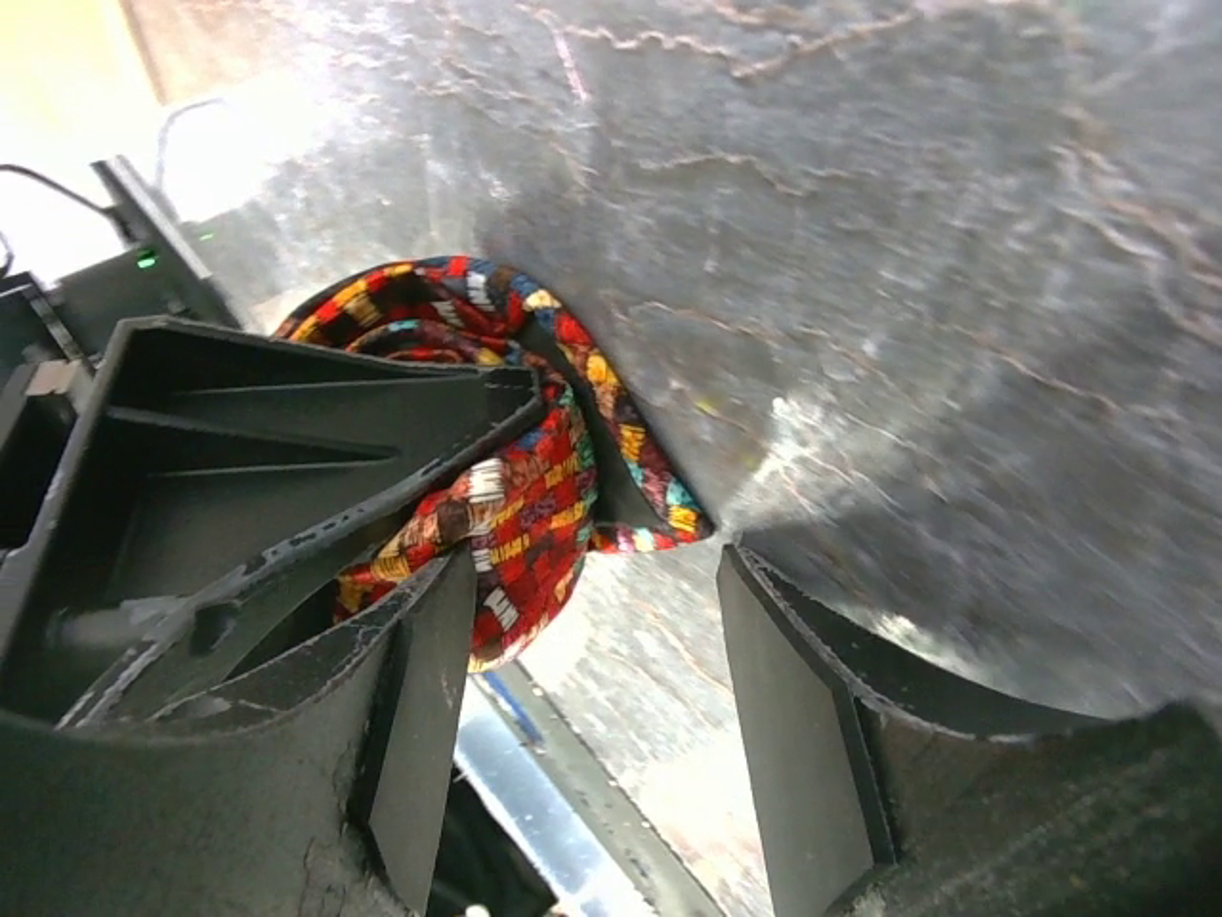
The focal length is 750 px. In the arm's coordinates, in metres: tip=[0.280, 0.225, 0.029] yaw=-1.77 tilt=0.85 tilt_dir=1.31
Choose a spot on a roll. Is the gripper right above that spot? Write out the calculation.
Roll: at (526, 478)
Spot straight below the gripper: (662, 517)
Error right in the image ≈ -0.018 m
Error up in the image ≈ 0.014 m
Image right, in the arm's axes = (cos(yaw), sin(yaw)) = (cos(-1.77), sin(-1.77)) = (-0.198, -0.980)
Image up, in the arm's axes = (-sin(yaw), cos(yaw)) = (0.980, -0.198)
Move = error right × image right + error up × image up = -0.018 × (-0.198, -0.980) + 0.014 × (0.980, -0.198) = (0.017, 0.015) m
New position = tip + move = (0.280, 0.225) + (0.017, 0.015) = (0.297, 0.240) m
Distance to move = √(0.017² + 0.015²) = 0.023 m
Lined up (within 0.02 m)? 0.023 ≥ 0.02, so no
